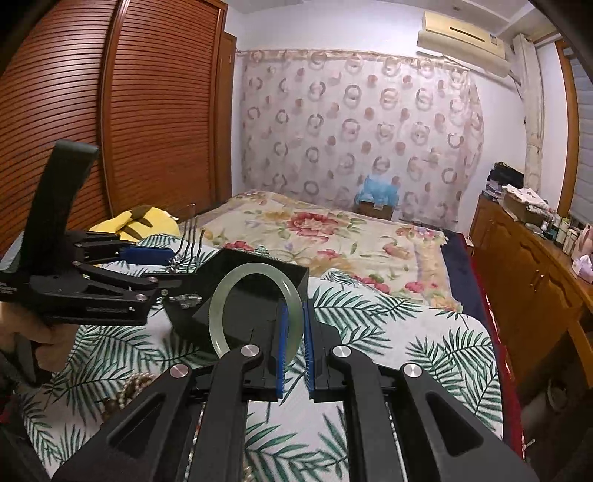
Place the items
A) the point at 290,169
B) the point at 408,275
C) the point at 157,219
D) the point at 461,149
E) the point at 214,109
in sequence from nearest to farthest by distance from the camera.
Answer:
the point at 157,219 < the point at 408,275 < the point at 214,109 < the point at 461,149 < the point at 290,169

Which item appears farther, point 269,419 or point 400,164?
point 400,164

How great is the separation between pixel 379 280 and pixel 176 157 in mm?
1117

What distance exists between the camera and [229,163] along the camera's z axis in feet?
7.08

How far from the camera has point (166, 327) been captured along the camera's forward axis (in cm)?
24.5

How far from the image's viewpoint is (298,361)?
0.736 ft

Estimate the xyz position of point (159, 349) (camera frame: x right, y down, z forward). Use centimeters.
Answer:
(-15.9, 11.7, 21.5)

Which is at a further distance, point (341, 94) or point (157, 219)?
point (341, 94)

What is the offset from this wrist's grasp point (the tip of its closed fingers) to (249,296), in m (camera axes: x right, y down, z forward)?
(-0.065, 0.027, 0.179)

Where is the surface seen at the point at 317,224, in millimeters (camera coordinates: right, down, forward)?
(117, -140, 1224)

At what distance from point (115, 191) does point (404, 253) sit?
132.6cm

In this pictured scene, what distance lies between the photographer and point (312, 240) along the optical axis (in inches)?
41.88

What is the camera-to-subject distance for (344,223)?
4.080ft

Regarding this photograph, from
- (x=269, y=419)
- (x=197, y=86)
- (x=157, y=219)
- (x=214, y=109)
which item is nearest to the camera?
(x=269, y=419)

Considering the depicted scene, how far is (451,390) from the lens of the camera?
0.17 metres

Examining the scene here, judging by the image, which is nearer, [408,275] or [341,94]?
[408,275]

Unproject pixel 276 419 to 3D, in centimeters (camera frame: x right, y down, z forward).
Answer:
(-1.7, 15.3, 16.5)

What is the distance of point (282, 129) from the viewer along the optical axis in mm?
1952

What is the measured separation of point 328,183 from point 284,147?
0.56 m

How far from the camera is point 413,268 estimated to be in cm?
88.6

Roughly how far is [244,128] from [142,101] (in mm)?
1512

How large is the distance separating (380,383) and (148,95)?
118.4 centimetres

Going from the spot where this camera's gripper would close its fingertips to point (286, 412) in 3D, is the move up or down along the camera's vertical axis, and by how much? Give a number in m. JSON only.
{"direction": "down", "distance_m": 0.113}

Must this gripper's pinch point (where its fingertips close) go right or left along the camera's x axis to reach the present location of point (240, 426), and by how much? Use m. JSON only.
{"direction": "left", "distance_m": 0.017}

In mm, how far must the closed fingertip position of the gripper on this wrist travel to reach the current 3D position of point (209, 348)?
143

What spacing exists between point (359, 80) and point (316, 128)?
620mm

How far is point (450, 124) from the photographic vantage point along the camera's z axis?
1389mm
